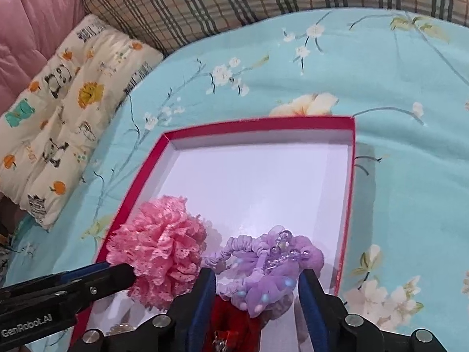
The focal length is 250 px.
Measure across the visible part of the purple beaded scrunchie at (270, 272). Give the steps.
Physical span ≈ 5.8 cm
Edges: (230, 301), (290, 232)
Span in the image = √((290 − 230)² + (301 − 232)²) = 91 px
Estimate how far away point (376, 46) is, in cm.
20.6
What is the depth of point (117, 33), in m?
0.371
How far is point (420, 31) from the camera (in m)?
0.182
